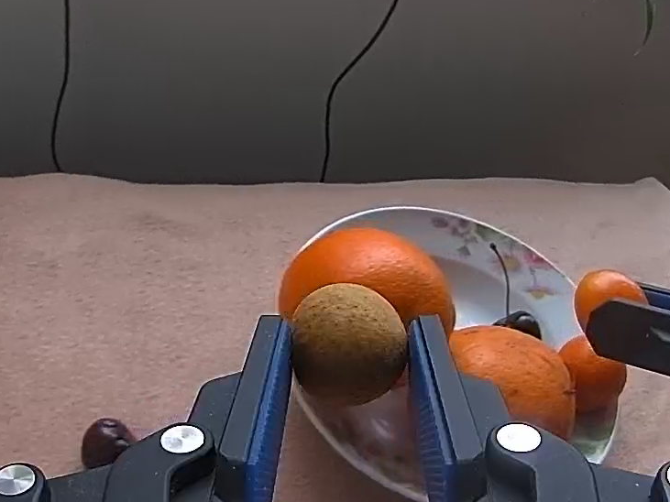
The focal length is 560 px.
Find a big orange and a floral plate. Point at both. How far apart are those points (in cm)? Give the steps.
Big orange: pixel (373, 258), depth ~ 19.7 cm
Floral plate: pixel (368, 436), depth ~ 21.7 cm
Difference across the image ~ 7.8 cm
Depth difference = 21.7 - 19.7 = 2.0 cm
Total distance = sqrt(difference across the image**2 + depth difference**2) = sqrt(7.8**2 + 2.0**2) = 8.1 cm
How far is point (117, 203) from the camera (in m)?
0.30
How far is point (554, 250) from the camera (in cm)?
38.4
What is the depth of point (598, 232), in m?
0.42
